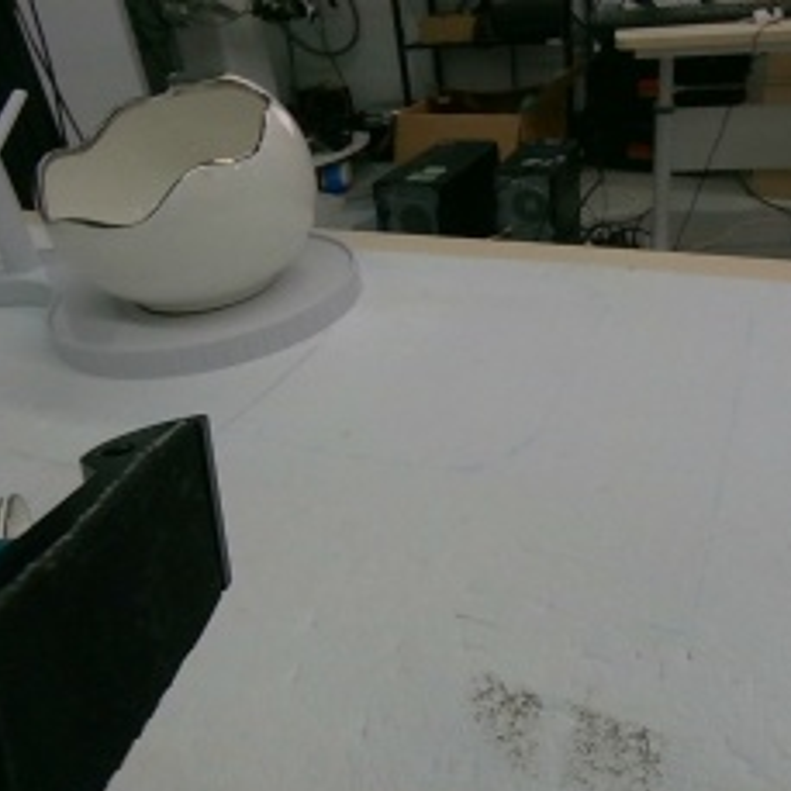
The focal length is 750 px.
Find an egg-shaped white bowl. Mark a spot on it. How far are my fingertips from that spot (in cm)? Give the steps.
Where the fingertips would meet: at (556, 457), depth ≈ 11.2 cm
Egg-shaped white bowl: at (177, 198), depth ≈ 33.1 cm
Ahead = object depth - fingertip depth = 33.1 - 11.2 = 21.9 cm
Right of the fingertips ≈ -15.0 cm
Down from the fingertips ≈ -10.1 cm
Straight-line distance = √(ahead² + right² + down²) = √(21.9² + (-15.0)² + (-10.1)²) = 28.4 cm
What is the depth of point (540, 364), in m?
0.342
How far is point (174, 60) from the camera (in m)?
2.646
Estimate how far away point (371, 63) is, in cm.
319.6
